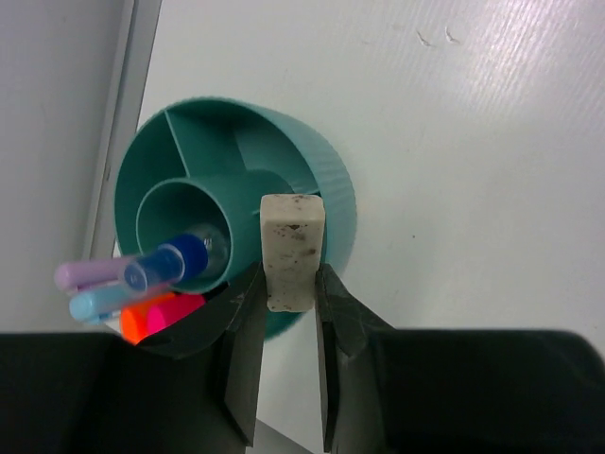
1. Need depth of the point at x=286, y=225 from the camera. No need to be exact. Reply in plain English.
The depth at the point at x=286, y=225 is 0.12 m.
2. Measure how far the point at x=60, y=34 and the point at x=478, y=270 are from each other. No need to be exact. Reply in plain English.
The estimated distance from the point at x=478, y=270 to the point at x=60, y=34 is 0.40 m.
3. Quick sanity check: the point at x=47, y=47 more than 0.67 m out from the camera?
No.
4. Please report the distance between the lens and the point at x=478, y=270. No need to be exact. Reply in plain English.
Along the camera's viewing axis, the point at x=478, y=270 is 0.26 m out.
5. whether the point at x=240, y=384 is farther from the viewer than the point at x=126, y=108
No.
